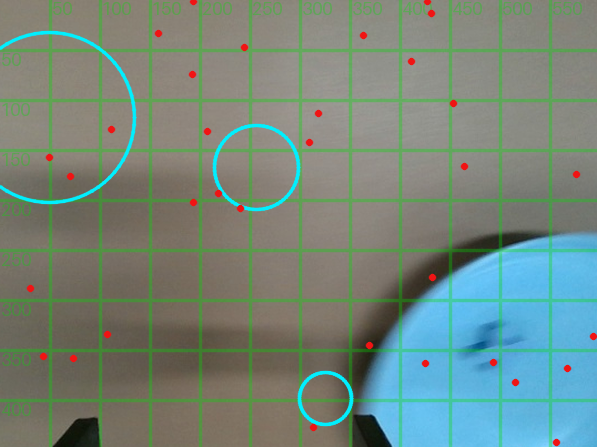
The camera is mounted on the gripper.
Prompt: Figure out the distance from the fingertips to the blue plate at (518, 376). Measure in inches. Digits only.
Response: 7.5

